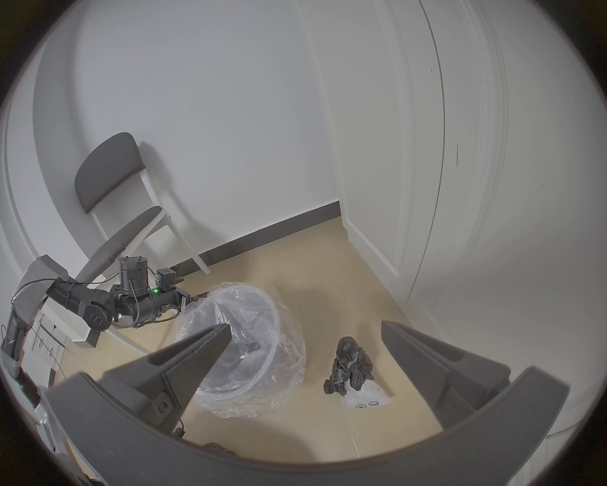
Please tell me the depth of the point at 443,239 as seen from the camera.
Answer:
0.19m.
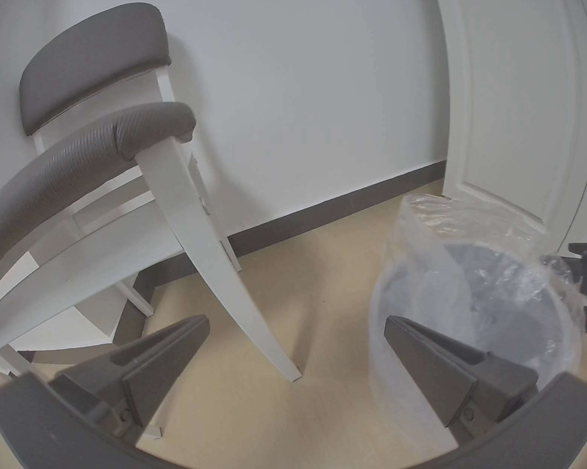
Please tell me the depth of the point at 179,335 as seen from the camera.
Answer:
0.07m.
